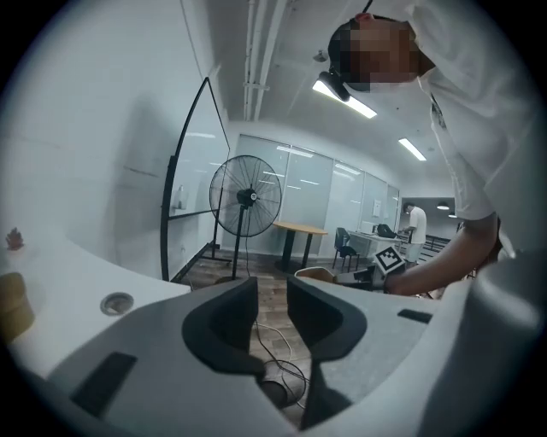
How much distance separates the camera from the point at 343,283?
0.295 metres

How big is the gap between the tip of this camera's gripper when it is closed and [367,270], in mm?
314

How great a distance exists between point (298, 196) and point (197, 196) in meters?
2.135

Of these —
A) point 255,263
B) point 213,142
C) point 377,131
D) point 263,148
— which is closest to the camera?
point 213,142

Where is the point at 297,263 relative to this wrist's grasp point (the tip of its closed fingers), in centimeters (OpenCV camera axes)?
(48.7, 95.0, 229.0)

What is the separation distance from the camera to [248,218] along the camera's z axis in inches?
50.52

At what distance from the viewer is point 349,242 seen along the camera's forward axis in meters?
3.007

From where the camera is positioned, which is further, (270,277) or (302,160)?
(302,160)

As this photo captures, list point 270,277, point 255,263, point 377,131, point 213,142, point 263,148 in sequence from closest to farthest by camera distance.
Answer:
point 213,142 → point 270,277 → point 255,263 → point 263,148 → point 377,131

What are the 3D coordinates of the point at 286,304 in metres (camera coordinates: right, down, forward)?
(0.145, 0.963, 1.165)

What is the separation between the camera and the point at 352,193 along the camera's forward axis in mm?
2975

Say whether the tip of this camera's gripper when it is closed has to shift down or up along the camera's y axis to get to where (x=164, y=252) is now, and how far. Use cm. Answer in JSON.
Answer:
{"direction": "down", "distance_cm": 15.0}

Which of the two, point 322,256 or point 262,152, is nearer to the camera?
point 262,152

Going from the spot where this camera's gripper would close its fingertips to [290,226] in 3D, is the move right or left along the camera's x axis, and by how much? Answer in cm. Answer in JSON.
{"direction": "right", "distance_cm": 25.5}

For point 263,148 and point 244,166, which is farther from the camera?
point 263,148

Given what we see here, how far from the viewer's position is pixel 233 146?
2.327 m

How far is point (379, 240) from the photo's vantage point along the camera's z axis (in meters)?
2.069

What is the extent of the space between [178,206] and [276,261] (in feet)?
6.778

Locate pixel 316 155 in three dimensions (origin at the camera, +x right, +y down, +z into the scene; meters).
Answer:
(1.007, -1.321, 2.702)

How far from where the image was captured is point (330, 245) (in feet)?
9.724

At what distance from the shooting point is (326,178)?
279.4 cm

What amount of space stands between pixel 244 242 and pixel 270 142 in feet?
7.168

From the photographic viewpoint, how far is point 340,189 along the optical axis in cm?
289.4

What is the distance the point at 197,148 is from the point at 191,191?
303mm

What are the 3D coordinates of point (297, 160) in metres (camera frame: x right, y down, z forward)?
(0.524, -1.156, 2.625)

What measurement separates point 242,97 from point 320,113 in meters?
1.877

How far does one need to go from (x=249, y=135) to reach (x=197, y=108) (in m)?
2.066
